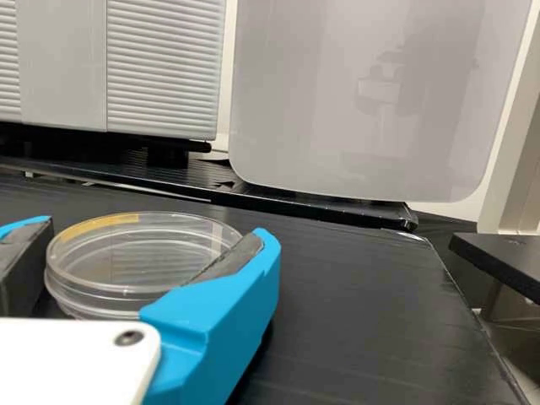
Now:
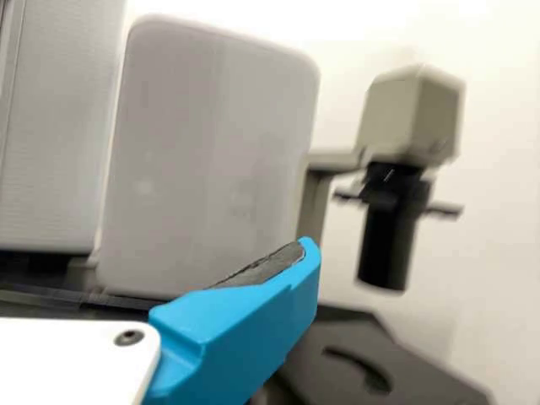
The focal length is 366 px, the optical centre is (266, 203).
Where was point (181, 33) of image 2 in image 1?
out of view
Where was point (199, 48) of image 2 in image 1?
out of view
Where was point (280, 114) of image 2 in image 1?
out of view
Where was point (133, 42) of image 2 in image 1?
out of view
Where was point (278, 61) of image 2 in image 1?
out of view
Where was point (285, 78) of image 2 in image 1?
out of view
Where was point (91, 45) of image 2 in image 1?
out of view
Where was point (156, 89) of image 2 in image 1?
out of view
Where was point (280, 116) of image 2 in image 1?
out of view
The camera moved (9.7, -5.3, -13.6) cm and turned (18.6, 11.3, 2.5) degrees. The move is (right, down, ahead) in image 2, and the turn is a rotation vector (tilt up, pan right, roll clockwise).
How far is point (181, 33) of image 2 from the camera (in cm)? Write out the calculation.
Same point in image 1: out of view, so can't triangulate
Depth by eye ≈ 47.6 cm
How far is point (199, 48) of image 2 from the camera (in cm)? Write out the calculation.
Same point in image 1: out of view, so can't triangulate
Depth by eye ≈ 48.3 cm
